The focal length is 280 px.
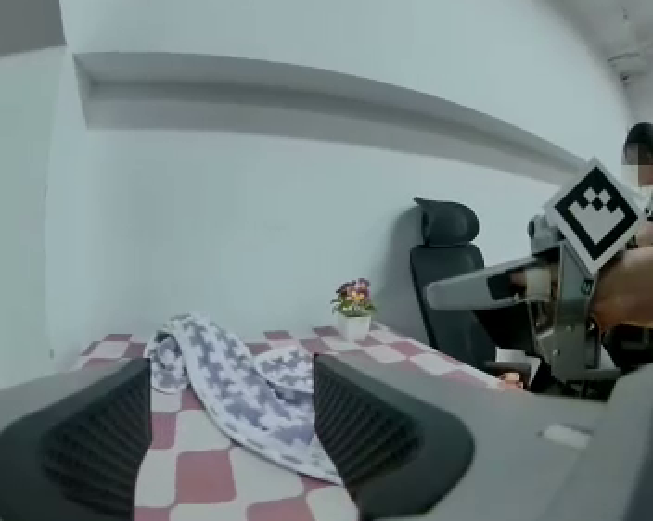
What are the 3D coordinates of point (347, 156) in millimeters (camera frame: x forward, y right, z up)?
(899, 80, 336)

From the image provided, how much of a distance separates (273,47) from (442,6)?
0.804 meters

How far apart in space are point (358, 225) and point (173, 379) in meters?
0.709

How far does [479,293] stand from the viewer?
0.232m

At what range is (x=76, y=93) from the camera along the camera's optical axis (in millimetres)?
437

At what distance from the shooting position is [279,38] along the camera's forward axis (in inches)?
23.64

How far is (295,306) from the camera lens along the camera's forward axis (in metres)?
0.861

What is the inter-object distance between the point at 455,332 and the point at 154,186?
1003mm

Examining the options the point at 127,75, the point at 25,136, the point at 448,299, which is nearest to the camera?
the point at 448,299

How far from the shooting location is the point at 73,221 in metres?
0.508

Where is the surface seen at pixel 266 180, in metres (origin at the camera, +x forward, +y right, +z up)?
(0.783, -0.170, 0.234)

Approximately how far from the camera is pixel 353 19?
694 mm

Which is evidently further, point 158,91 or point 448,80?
point 448,80

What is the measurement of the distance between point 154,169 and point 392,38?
85.2cm

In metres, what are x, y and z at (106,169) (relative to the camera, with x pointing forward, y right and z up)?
(0.571, -0.585, 0.242)

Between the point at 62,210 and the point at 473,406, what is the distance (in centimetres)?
75.5

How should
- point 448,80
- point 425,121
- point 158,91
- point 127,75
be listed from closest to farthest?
point 127,75
point 158,91
point 448,80
point 425,121

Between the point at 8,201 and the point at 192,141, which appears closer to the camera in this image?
the point at 8,201

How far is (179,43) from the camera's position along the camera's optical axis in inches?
19.25

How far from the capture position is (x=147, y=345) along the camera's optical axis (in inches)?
20.06

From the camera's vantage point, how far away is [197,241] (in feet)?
2.329

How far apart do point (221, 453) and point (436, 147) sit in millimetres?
1174

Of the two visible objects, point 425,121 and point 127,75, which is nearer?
point 127,75
